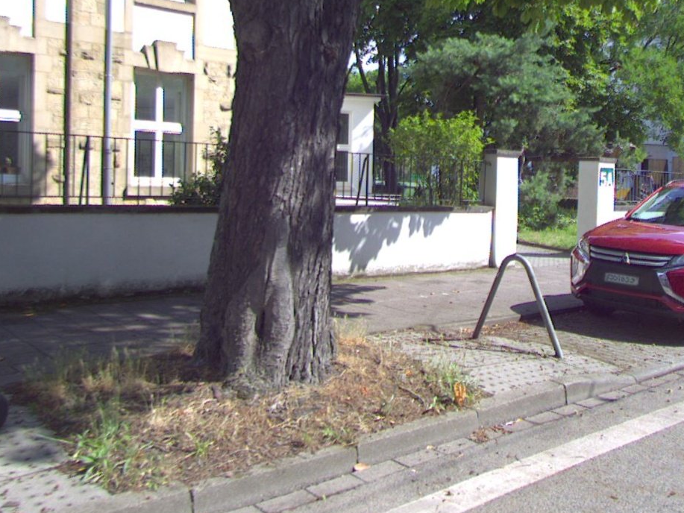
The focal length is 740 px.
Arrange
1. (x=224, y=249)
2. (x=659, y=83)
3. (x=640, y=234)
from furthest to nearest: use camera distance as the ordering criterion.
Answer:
(x=659, y=83)
(x=640, y=234)
(x=224, y=249)

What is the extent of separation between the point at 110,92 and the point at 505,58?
11415 mm

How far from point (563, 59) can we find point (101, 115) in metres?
17.5

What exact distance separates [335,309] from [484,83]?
1350 cm

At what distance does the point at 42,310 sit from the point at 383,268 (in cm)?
477

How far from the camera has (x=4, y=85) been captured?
15.8 metres

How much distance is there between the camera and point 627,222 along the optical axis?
27.3 feet

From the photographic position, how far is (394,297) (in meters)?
9.06

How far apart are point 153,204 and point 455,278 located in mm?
4501

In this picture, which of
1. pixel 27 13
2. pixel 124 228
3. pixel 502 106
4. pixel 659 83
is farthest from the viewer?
pixel 659 83

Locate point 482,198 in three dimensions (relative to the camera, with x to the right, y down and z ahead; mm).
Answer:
(2419, -947, 12464)

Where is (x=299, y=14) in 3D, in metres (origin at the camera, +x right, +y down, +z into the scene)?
(-0.26, -1.44, 4.51)

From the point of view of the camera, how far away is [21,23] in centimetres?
1333

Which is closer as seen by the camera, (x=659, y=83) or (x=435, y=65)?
(x=435, y=65)

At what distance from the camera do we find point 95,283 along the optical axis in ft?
27.3

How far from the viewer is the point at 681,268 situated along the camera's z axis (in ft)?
23.9

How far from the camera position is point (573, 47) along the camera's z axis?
83.4 ft

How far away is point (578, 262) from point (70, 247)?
5.63m

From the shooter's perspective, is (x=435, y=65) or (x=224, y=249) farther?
(x=435, y=65)

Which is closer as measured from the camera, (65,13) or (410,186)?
(410,186)

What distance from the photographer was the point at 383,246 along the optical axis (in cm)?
1083

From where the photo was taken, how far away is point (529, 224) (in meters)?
18.6

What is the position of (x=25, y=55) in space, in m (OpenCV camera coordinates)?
(-5.69, -3.50, 13.57)
